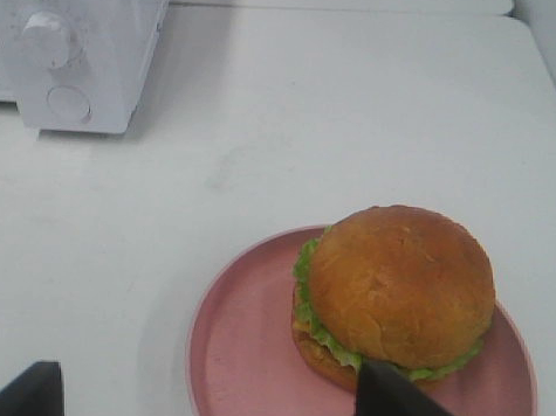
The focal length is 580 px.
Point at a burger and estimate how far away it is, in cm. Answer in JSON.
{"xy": [398, 285], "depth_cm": 29.9}
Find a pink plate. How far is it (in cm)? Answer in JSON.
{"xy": [246, 379], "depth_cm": 38.0}
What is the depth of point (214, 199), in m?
0.491
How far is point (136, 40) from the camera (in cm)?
51.9
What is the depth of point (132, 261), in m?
0.451
